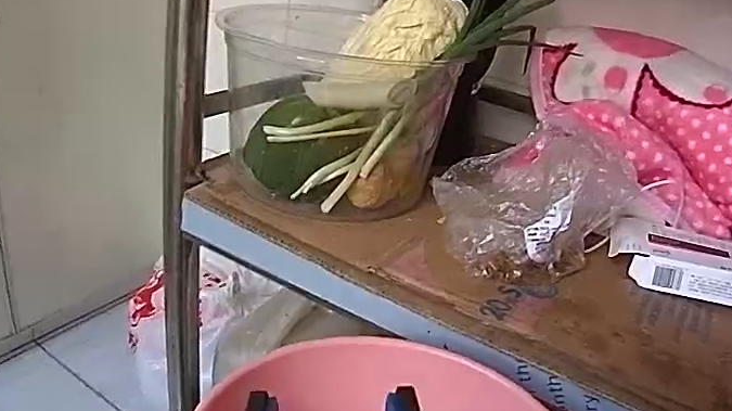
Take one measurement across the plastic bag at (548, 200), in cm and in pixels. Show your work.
True size ≈ 14.7 cm
Edges: (451, 249), (628, 160)
Size in the image = √((628 − 451)² + (249 − 160)²) = 198 px
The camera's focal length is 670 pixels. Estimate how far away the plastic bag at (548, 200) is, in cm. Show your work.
Distance from the camera = focal length × true size ÷ size in the image = 670 × 14.7 ÷ 198 = 49.7 cm
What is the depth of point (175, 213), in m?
0.636
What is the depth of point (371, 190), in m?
0.571
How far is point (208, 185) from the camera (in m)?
0.618
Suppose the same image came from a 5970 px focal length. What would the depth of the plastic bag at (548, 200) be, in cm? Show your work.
Distance from the camera = focal length × true size ÷ size in the image = 5970 × 14.7 ÷ 198 = 443.2 cm
